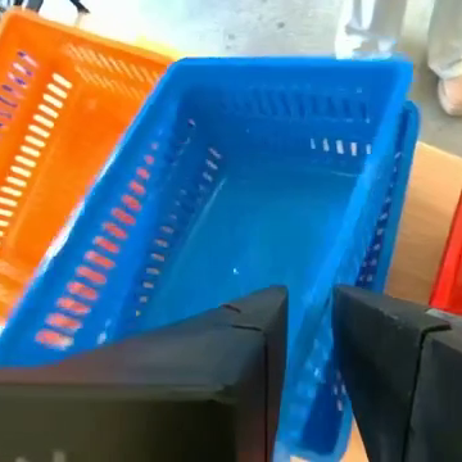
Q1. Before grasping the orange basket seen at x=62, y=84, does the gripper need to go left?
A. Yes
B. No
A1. A

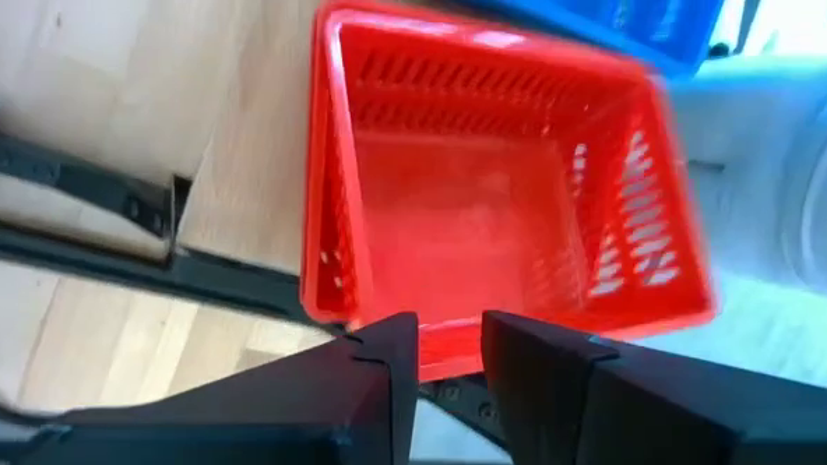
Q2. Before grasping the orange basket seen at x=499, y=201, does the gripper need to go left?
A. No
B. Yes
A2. A

